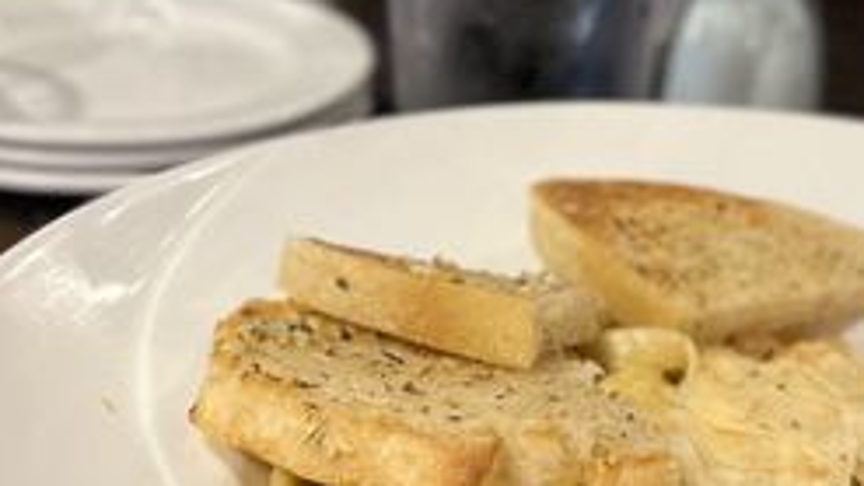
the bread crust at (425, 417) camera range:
53.5 centimeters
